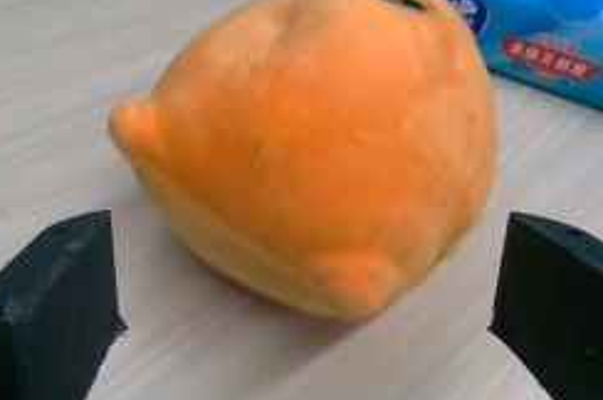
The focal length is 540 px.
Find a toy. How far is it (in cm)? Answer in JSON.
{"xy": [317, 134], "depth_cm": 15.8}
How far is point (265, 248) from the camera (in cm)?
16.9
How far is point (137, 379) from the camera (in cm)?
19.1
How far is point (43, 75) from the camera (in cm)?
31.8
